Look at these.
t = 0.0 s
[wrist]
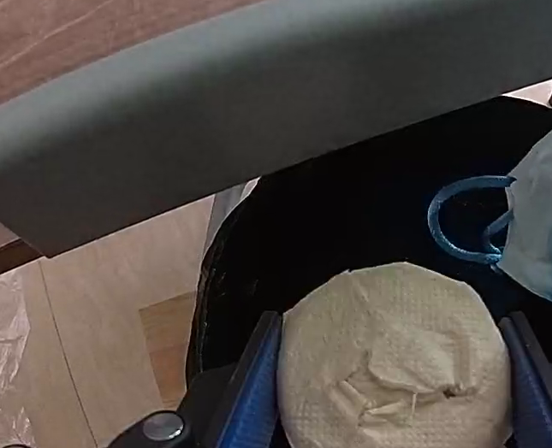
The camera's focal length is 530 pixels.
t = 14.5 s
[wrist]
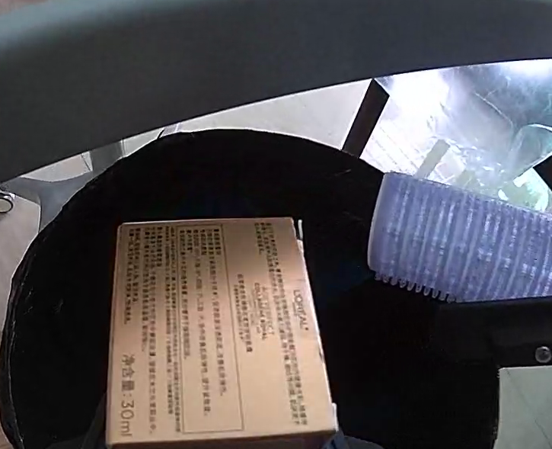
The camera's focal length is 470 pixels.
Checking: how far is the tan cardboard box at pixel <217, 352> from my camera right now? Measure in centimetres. 8.7 cm
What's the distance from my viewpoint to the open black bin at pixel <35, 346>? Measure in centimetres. 17.8 cm
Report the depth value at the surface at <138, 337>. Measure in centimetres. 8.7 cm
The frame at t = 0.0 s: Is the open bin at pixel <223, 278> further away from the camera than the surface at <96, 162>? Yes
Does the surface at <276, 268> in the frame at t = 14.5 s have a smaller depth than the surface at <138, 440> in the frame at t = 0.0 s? No
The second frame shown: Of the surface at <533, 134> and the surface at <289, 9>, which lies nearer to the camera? The surface at <289, 9>
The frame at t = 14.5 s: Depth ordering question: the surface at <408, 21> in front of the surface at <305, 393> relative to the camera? No
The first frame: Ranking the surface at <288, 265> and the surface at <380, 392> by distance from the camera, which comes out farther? The surface at <288, 265>
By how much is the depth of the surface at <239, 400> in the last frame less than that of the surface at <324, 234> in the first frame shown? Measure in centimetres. 14.2 cm
